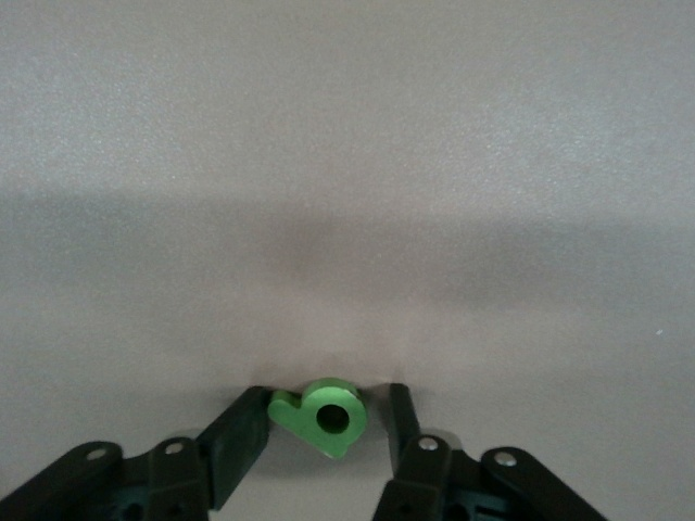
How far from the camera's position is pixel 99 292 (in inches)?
5.52

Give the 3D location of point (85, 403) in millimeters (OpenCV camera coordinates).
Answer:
(-93, 48, 146)

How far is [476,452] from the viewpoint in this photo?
0.515 feet

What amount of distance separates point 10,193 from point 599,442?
225 millimetres

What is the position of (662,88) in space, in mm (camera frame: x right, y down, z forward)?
(103, -59, 138)

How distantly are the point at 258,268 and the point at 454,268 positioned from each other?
67mm

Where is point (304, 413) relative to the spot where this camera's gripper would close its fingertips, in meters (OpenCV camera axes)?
(-0.006, -0.011, -0.020)

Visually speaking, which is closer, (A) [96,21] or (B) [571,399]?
(A) [96,21]

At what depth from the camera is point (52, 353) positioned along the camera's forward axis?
14.3cm

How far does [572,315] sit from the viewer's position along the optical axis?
0.492 feet

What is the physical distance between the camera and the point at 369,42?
132 millimetres

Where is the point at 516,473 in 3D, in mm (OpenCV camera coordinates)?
(40, 51, 102)

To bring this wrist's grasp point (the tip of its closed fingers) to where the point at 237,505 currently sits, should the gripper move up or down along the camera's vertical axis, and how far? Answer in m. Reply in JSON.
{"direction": "down", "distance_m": 0.027}

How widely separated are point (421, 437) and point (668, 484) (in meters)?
0.118

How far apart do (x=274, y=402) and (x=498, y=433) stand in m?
0.084

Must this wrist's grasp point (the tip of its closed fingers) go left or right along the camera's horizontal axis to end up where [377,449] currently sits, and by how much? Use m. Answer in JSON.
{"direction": "right", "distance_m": 0.020}

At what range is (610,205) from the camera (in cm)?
14.4

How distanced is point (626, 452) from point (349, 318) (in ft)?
0.393

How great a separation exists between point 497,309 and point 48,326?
0.154m

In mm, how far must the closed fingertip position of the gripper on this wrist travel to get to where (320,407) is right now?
18

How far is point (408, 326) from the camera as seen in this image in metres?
0.148

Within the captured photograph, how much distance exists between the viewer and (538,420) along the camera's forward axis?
0.156 metres

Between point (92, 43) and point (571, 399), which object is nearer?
point (92, 43)

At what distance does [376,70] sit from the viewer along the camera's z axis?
0.437ft
